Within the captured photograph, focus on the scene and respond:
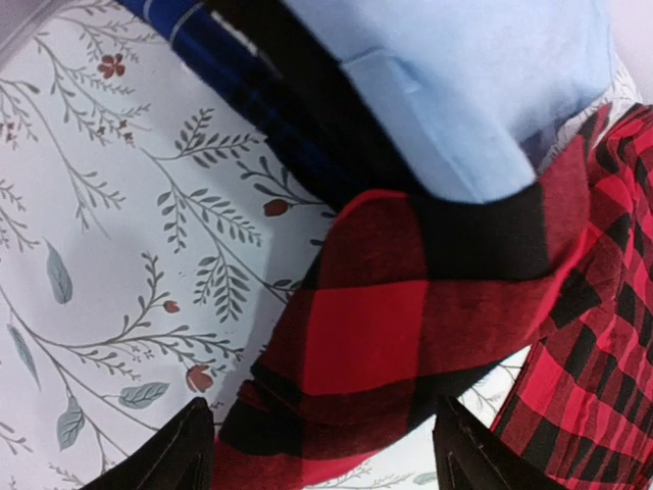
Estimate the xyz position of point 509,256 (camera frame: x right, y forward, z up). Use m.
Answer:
(0.049, 0.082, -0.004)

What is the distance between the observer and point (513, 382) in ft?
0.631

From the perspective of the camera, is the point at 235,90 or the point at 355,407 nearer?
the point at 355,407

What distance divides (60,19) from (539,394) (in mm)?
369

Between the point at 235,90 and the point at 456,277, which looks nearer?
the point at 456,277

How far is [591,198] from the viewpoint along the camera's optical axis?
0.699ft

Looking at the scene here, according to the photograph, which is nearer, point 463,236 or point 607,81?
point 463,236

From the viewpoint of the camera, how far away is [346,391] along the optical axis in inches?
3.86

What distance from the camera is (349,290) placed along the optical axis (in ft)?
0.324

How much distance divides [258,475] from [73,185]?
0.135m

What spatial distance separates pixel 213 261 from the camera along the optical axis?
13.7cm

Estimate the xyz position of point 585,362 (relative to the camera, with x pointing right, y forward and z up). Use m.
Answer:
(0.216, 0.218, -0.101)

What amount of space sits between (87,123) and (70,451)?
0.147 meters

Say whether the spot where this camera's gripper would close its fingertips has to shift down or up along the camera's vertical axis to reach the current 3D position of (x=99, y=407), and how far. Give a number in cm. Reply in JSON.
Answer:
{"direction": "down", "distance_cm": 1.9}

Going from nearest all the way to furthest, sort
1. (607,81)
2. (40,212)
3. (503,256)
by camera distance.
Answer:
(503,256) < (40,212) < (607,81)

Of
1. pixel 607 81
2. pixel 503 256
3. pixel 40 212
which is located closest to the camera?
pixel 503 256

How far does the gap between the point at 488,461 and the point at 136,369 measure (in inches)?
5.11

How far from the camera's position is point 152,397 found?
4.89 inches

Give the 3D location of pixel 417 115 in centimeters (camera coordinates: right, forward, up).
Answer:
(1.8, 6.1, 2.3)

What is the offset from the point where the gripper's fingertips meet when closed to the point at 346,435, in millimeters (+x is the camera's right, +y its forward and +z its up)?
(7, 6, -11)

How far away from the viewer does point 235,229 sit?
141mm

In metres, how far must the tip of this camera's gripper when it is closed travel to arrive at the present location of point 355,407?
0.010

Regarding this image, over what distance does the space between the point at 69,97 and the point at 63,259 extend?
72mm

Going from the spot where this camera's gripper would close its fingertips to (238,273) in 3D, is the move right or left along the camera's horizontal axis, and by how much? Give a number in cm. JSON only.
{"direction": "left", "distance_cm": 3.5}

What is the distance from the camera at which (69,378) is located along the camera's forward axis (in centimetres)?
11.2

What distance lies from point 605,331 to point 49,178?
395mm

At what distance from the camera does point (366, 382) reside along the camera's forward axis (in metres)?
0.096
